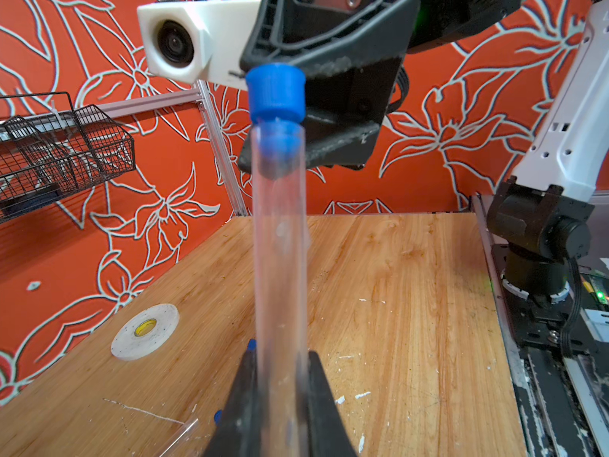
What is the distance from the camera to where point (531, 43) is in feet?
1.66

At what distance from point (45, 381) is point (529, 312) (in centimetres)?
77.7

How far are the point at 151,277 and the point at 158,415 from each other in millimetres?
420

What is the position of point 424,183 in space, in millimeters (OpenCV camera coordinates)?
(315, -113, 697)

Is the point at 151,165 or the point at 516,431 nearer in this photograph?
the point at 516,431

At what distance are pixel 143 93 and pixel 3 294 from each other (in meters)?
0.51

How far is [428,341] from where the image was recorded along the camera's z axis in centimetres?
35.6

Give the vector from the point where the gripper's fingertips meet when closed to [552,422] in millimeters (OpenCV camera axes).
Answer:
(239, 123, 167)

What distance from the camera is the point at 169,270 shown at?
0.68m

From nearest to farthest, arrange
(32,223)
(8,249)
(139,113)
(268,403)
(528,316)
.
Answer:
(268,403) → (528,316) → (8,249) → (32,223) → (139,113)

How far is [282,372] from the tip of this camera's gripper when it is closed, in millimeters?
35

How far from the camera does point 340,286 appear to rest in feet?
1.57

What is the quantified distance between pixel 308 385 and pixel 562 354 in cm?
38.5

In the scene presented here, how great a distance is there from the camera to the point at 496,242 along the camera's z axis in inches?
19.49

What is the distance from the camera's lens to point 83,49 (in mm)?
521

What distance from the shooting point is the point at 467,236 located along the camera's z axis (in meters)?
0.53

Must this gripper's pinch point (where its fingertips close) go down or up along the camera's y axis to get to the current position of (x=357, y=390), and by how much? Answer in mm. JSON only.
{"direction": "down", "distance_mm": 135}

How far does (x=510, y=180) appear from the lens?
1.161ft

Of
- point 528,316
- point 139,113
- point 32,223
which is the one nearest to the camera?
point 528,316

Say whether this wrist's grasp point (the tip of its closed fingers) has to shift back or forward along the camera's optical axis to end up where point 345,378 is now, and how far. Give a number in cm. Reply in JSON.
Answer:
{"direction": "forward", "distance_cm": 23.8}

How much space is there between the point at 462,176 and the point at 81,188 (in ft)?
2.73

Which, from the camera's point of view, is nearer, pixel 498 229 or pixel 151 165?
pixel 498 229

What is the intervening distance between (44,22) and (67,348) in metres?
0.63

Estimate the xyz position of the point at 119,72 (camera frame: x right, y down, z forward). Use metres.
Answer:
(-0.457, -0.359, 0.590)

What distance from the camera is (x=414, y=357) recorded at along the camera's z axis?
340mm

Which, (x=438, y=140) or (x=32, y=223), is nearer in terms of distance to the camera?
(x=32, y=223)

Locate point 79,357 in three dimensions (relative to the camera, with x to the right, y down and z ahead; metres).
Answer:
(-0.434, 0.232, 0.469)
